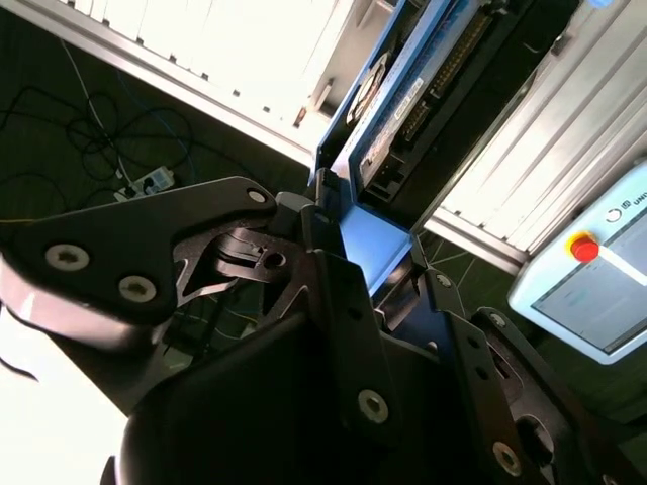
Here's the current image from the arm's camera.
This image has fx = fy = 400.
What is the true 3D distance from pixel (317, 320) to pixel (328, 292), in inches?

0.3 inches

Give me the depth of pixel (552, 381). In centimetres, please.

10.7 centimetres

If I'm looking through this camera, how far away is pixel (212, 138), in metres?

1.344 metres

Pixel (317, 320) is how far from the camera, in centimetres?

8.3 centimetres

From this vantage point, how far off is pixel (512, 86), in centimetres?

11.6 centimetres

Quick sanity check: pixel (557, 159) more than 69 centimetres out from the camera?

no

